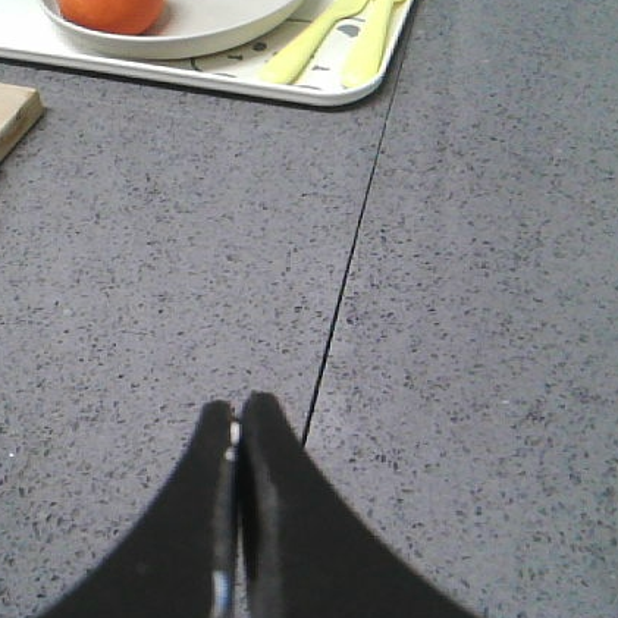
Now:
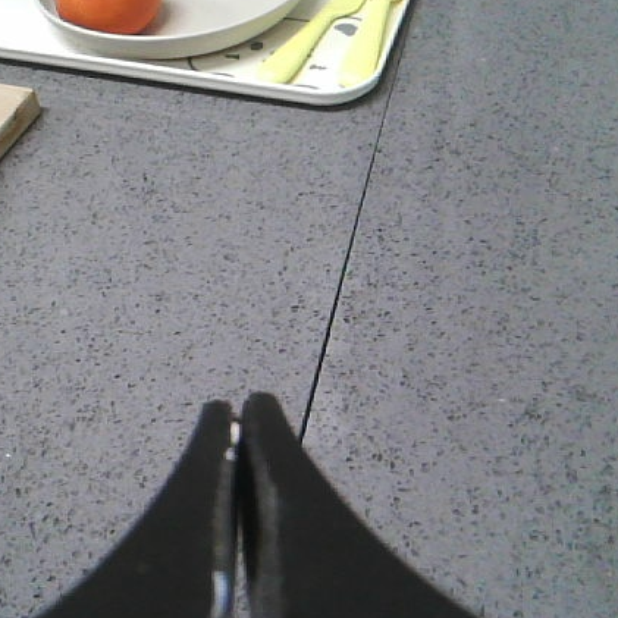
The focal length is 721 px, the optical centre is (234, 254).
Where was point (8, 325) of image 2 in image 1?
[11, 324]
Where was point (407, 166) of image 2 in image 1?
[410, 167]
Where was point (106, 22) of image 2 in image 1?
[109, 23]
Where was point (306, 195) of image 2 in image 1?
[308, 196]
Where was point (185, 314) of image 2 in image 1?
[188, 315]
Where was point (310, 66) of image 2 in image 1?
[313, 67]
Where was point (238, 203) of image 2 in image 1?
[241, 203]
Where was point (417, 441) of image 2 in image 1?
[420, 442]
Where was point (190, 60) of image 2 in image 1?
[192, 61]
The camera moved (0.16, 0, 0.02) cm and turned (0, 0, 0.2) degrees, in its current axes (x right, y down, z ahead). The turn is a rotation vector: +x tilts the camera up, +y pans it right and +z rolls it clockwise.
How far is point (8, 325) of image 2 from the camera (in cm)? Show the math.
Match in image 1: (11, 324)
Lens distortion: small
Without the rotation = (11, 324) rotated by (0, 0, -0.2) degrees = (11, 325)
Parallax in x = 11 - 8 = 3 px, too small to triangulate
Depth ≈ 33.2 cm
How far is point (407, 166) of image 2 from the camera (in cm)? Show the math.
Match in image 1: (410, 167)
Lens distortion: small
Without the rotation = (410, 167) rotated by (0, 0, -0.2) degrees = (410, 166)
Parallax in x = 410 - 407 = 3 px, too small to triangulate
Depth ≈ 39.2 cm
